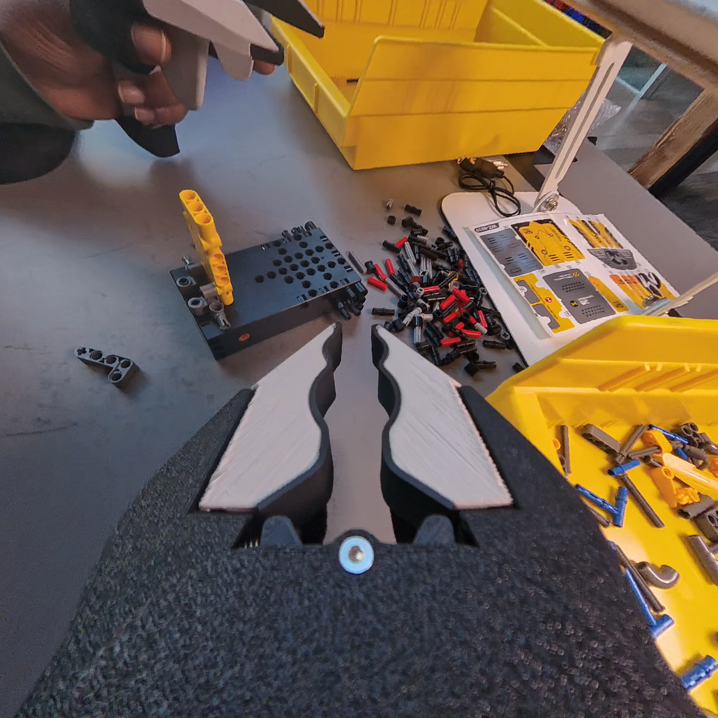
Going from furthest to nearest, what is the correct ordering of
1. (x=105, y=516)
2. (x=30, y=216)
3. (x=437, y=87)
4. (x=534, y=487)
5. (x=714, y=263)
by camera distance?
1. (x=714, y=263)
2. (x=437, y=87)
3. (x=30, y=216)
4. (x=105, y=516)
5. (x=534, y=487)

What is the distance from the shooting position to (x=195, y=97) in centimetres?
18.2

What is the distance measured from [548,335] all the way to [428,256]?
0.114 meters

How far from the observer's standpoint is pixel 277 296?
187 millimetres

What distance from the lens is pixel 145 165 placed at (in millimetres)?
259

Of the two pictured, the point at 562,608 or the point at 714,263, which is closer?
the point at 562,608

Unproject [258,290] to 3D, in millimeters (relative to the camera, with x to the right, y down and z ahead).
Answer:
(-61, -42, 187)

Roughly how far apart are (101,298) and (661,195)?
224.6 centimetres

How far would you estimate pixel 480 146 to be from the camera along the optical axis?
34.4cm

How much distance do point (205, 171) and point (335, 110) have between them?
0.411 feet

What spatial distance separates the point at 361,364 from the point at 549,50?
0.333m

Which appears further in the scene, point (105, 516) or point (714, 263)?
point (714, 263)

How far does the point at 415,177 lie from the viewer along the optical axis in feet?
1.048

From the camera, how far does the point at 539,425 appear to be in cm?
14.6

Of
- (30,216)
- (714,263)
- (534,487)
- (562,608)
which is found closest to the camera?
(562,608)

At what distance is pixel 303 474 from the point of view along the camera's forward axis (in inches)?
2.71

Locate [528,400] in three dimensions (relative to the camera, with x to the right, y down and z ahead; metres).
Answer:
(0.084, 0.021, 0.151)

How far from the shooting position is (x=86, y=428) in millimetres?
158

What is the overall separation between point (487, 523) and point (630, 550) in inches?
7.30

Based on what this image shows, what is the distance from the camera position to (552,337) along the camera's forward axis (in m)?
0.232

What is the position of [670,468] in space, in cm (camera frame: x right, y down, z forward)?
(19.8, 6.9, 19.3)

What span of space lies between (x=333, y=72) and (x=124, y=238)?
0.346 m

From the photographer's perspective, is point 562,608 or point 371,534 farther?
point 371,534
